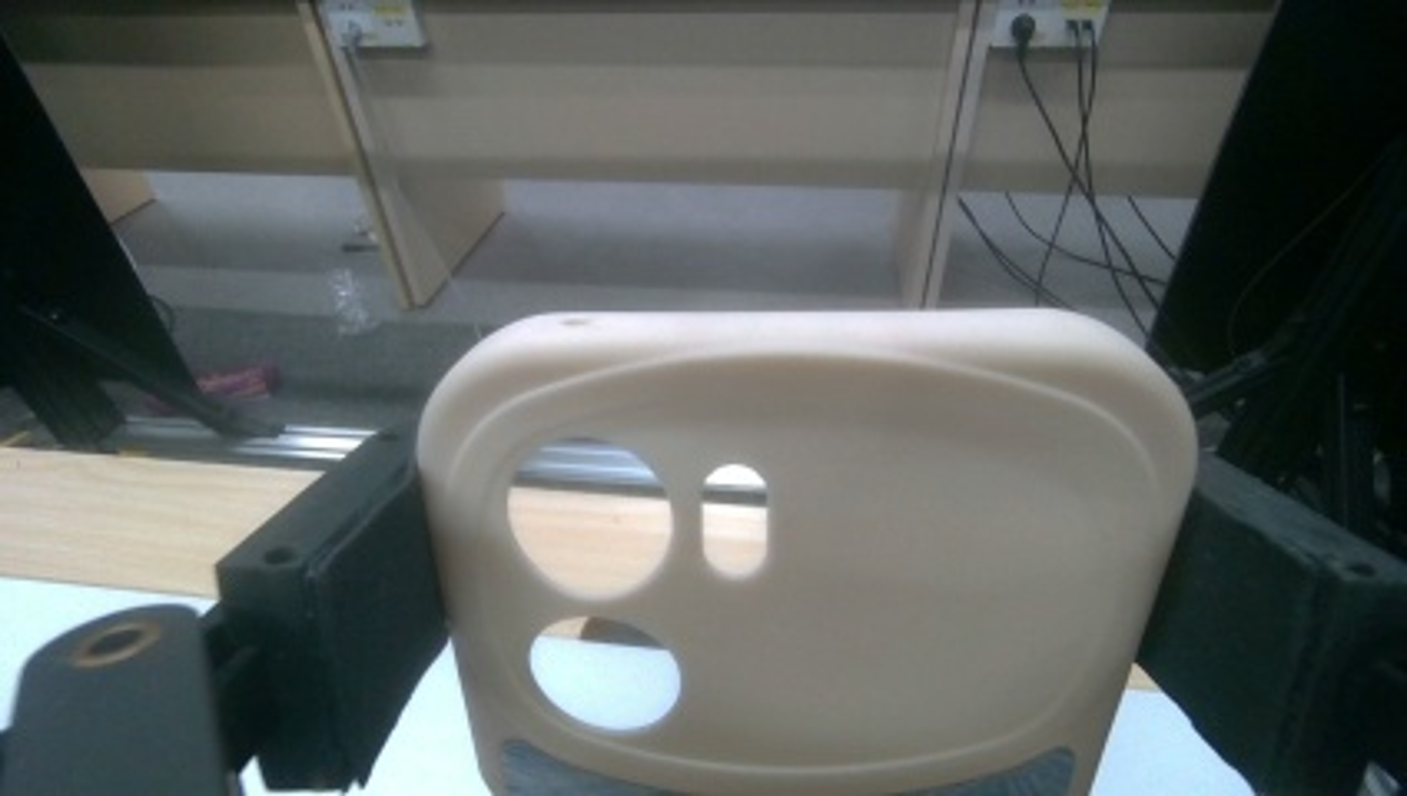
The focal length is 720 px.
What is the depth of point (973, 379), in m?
0.068
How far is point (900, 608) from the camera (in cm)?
7.7
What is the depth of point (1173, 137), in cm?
125.4
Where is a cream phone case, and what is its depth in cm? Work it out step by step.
Position in the image: (930, 482)
Edges: (439, 552), (1169, 552)
Apparent span = 1169 - 439 = 730 px
True span ~ 7.9 cm
Distance from the camera = focal length * true span / apparent span = 720 * 7.9 / 730 = 7.8 cm
